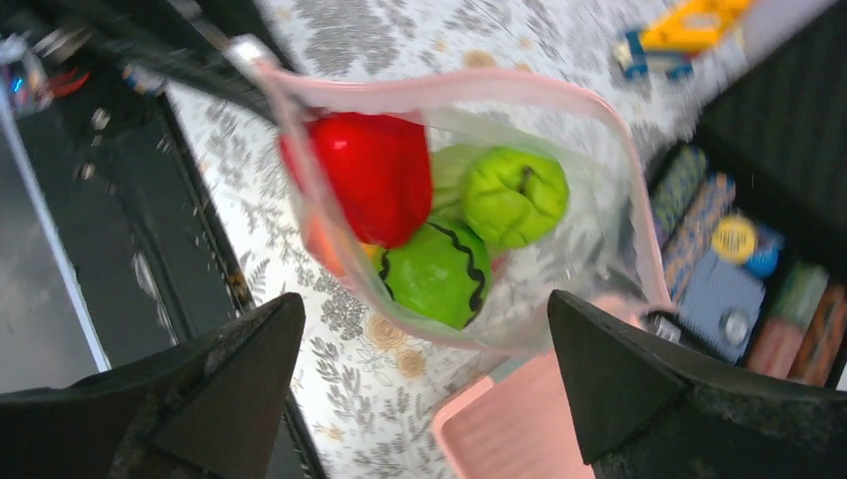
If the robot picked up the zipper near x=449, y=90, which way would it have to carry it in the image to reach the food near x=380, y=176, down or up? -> Down.
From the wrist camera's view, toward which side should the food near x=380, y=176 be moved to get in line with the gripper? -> Right.
